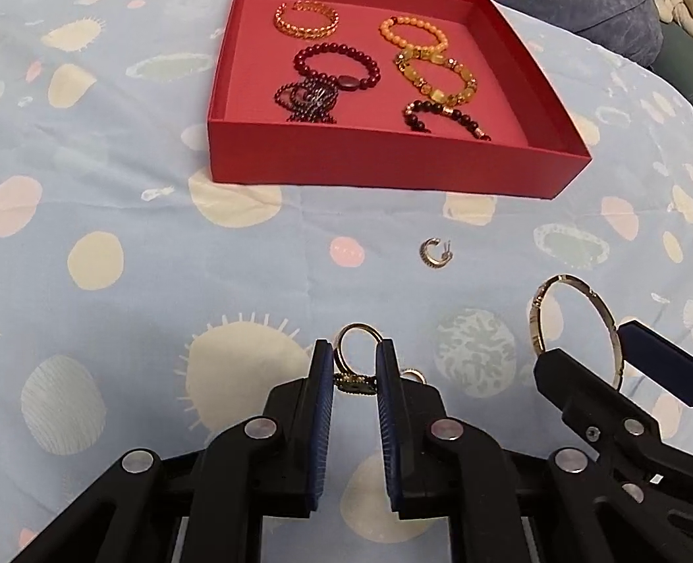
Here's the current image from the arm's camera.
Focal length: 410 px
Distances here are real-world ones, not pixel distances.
Q: Calculate the distance from point (200, 361) to point (421, 484). Use a full sentence.
A: The estimated distance from point (421, 484) to point (200, 361) is 13.7 centimetres.
Q: Is point (128, 447) in excess of 9.2 centimetres from the lens? Reply YES or NO.
A: YES
Q: I'm trying to figure out if point (431, 93) or point (433, 380) is closer to the camera. Which? Use a full sentence.
A: Comparing how far point (431, 93) and point (433, 380) are from the camera, the nearer is point (433, 380).
Q: What's the range from the camera to point (200, 361)? Use a full sentence.
A: Relative to the camera, point (200, 361) sits at a depth of 17.9 centimetres.
Q: Work out how far point (421, 484) is from the camera's viewpoint. Use a full sentence.
A: The distance from the camera to point (421, 484) is 7.0 centimetres.
Q: How far back from the lens is point (435, 75)? Use a full sentence.
A: From the lens, point (435, 75) is about 30.5 centimetres away.
Q: What's the z-distance of point (27, 66) from the camera? Use a full sentence.
A: Point (27, 66) appears at a camera distance of 22.2 centimetres.
Q: Please compute the straight-line distance between point (431, 93) and point (433, 380). Use a full sentence.
A: Point (431, 93) and point (433, 380) sit about 21.6 centimetres from each other.
